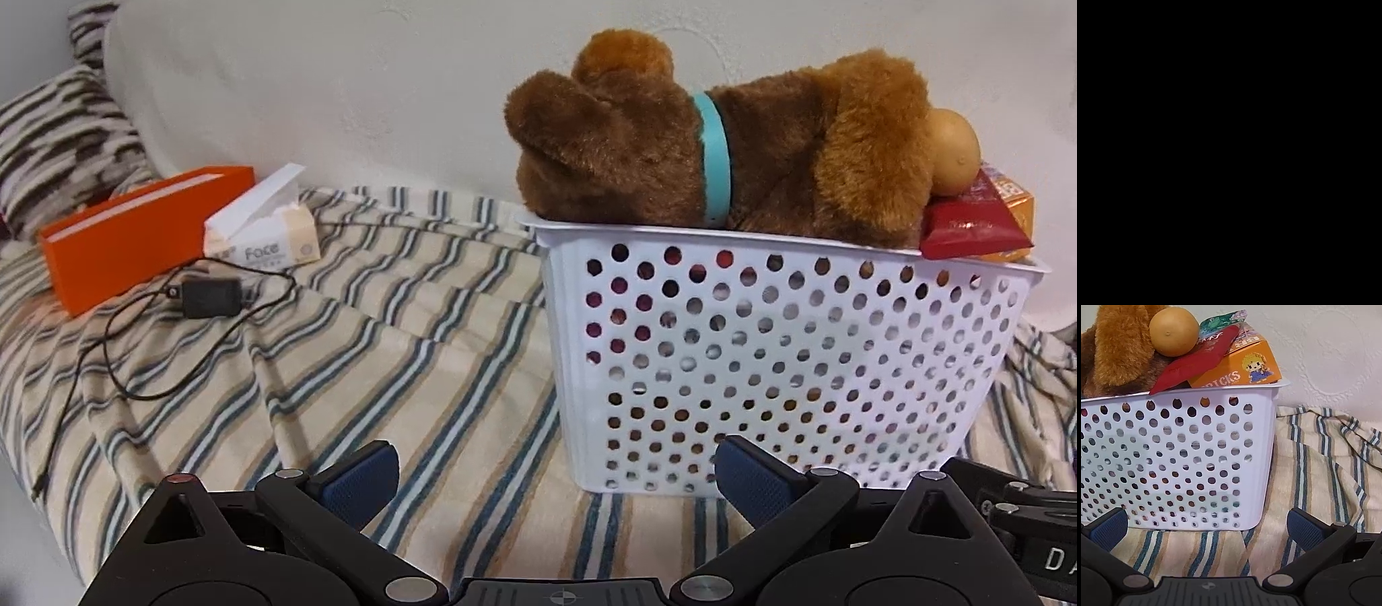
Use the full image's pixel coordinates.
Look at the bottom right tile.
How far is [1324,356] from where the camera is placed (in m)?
0.43

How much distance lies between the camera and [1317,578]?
0.06m

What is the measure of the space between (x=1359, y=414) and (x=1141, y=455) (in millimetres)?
436

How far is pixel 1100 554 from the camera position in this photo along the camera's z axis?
2.56 inches

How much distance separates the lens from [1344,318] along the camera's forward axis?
396mm

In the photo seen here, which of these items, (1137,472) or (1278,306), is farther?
(1278,306)

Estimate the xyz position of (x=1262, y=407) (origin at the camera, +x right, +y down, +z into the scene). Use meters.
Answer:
(0.024, -0.036, 0.183)

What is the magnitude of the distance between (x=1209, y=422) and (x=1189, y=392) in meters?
0.03

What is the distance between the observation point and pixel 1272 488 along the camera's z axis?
32.3 centimetres

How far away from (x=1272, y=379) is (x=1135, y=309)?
115 mm

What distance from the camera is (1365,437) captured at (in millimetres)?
395

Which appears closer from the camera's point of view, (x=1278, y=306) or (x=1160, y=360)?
(x=1160, y=360)

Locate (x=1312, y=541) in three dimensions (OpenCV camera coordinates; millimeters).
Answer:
(38, 38, 104)

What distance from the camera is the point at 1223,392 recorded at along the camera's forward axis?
17.6 cm

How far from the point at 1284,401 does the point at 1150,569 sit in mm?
388

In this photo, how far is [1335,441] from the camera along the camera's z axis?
39.6 centimetres

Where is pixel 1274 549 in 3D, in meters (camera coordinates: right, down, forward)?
(0.048, 0.101, 0.250)

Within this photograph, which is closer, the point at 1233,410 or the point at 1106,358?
the point at 1106,358

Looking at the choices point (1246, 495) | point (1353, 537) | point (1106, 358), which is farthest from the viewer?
point (1246, 495)

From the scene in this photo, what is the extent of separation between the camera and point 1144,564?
0.23 meters

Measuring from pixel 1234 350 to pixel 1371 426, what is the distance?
403 mm

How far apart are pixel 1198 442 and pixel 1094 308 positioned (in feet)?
1.77

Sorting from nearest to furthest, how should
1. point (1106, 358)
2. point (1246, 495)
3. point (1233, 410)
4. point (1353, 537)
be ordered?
point (1353, 537)
point (1106, 358)
point (1233, 410)
point (1246, 495)
